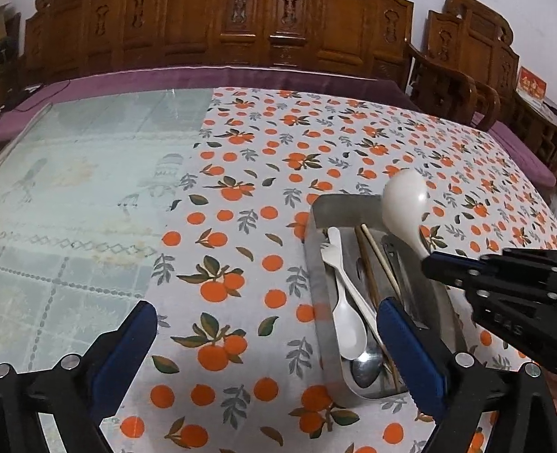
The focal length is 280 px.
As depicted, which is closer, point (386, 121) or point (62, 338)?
point (62, 338)

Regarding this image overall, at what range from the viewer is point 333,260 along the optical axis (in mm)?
274

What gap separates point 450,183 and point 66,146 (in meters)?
0.740

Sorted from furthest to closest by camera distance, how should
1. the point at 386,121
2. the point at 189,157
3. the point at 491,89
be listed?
the point at 491,89
the point at 386,121
the point at 189,157

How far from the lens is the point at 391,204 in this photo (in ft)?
0.716

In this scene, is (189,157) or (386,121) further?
(386,121)

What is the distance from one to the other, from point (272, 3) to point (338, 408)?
1370 mm

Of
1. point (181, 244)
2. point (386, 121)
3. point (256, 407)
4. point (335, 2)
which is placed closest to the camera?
point (256, 407)

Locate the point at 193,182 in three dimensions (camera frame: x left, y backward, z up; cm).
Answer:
(11.6, -36.9, 6.1)

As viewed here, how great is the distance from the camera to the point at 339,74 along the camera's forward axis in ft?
3.641

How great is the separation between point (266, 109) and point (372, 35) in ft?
3.086

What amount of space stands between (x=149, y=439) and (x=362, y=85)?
1280 millimetres

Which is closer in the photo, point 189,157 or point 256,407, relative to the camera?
point 256,407

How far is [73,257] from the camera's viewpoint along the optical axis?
27.2 cm

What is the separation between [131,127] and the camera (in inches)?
18.51

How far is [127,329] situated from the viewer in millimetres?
84

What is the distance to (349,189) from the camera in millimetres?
393

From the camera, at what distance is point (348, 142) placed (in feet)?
1.599

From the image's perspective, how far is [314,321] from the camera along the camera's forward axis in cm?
25.7

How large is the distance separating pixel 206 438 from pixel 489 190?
0.618 meters

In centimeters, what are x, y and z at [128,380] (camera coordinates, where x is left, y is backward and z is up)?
(5.2, -7.7, -5.4)

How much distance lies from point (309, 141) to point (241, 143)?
0.118m

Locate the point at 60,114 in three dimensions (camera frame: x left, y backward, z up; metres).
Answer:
(0.558, -0.516, 0.288)
